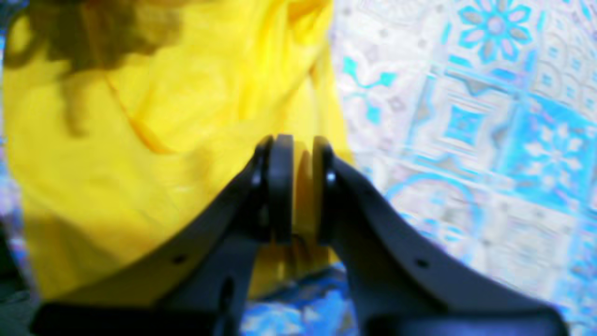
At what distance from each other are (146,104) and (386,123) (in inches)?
6.74

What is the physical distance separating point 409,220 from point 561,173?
0.474ft

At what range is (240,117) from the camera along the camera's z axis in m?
0.167

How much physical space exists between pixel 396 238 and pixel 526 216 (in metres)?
0.225

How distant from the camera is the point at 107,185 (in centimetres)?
15.6

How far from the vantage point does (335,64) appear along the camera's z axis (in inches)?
7.75

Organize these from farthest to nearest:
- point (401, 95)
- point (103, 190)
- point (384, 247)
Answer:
point (401, 95) → point (103, 190) → point (384, 247)

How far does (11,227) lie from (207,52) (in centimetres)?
18.3

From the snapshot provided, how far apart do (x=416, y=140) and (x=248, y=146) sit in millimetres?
132

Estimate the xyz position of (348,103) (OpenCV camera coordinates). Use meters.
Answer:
(0.038, -0.050, 0.197)

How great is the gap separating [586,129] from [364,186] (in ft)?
0.882

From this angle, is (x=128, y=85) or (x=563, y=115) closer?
(x=128, y=85)

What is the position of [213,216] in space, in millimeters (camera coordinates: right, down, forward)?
(-25, 14, 73)

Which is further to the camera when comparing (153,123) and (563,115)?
(563,115)

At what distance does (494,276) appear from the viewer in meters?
0.209

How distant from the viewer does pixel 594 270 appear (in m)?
0.219

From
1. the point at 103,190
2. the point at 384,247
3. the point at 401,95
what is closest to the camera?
the point at 384,247

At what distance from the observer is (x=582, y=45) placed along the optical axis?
0.720 feet

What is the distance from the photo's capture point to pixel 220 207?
0.077 m

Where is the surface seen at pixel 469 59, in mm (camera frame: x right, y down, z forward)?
(140, -90, 209)

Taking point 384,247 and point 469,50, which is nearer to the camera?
point 384,247

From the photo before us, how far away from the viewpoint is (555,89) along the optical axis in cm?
21.7

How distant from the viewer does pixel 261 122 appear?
16.5cm
